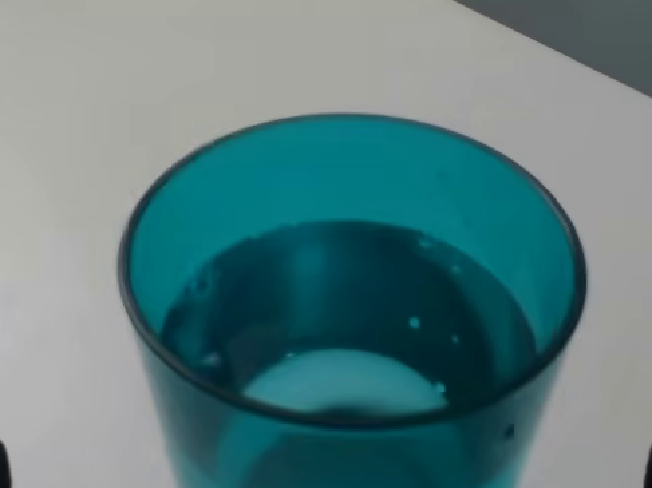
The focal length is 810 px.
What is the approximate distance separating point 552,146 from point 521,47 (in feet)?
0.21

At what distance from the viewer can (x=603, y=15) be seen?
443 millimetres

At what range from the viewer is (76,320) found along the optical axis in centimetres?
22.7

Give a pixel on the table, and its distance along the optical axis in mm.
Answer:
(34, 92), 306 mm

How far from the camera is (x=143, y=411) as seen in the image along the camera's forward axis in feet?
0.67

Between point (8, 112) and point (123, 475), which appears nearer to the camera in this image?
point (123, 475)

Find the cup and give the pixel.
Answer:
(354, 348)

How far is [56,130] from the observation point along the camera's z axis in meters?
0.29

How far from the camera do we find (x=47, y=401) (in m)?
0.21

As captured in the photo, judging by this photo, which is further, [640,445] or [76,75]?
[76,75]

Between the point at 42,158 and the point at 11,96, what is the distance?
4.2 centimetres

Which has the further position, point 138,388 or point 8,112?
point 8,112

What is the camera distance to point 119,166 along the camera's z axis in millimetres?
275

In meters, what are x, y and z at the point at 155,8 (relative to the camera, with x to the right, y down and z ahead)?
(-0.073, -0.101, 0.350)

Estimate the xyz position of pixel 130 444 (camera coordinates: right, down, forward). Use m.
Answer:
(-0.048, 0.049, 0.198)

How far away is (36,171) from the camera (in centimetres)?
27.3

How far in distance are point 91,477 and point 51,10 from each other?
23.0 centimetres

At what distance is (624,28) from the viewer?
0.44m

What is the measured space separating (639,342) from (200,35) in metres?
0.21
